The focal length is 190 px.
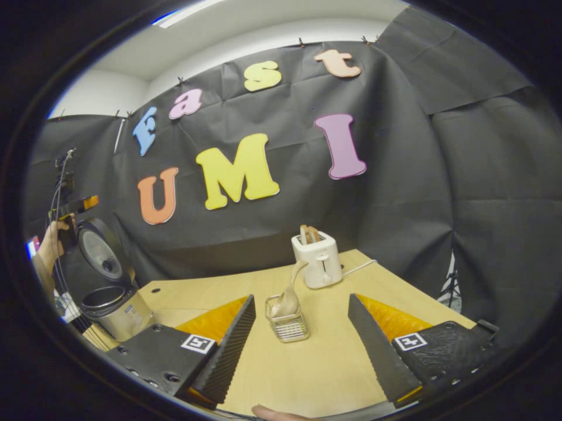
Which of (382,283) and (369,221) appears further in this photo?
(369,221)

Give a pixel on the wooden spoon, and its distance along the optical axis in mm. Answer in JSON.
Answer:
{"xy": [289, 293], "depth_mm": 320}

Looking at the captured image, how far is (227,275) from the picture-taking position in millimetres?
851

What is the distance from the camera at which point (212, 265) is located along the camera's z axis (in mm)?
853

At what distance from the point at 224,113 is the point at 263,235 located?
2.311 feet

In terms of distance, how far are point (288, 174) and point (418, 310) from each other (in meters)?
0.67

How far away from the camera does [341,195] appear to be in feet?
2.40

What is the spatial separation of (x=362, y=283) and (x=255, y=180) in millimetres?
591

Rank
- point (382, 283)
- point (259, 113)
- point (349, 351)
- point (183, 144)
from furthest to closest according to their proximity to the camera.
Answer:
point (183, 144) → point (259, 113) → point (382, 283) → point (349, 351)

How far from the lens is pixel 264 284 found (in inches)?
25.81

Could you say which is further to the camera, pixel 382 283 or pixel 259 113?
pixel 259 113

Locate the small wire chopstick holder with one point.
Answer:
(288, 325)

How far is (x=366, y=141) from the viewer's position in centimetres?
68.3

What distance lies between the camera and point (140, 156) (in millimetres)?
931

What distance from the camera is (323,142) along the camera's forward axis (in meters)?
0.71

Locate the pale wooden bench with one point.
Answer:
(335, 373)

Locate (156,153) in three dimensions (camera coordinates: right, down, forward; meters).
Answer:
(-0.732, -0.397, 0.913)

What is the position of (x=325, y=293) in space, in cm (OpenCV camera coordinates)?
(12.5, 26.8, 49.6)

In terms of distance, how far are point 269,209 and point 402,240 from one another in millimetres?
570

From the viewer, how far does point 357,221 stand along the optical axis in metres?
0.76

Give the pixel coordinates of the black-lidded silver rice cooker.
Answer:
[107, 281]
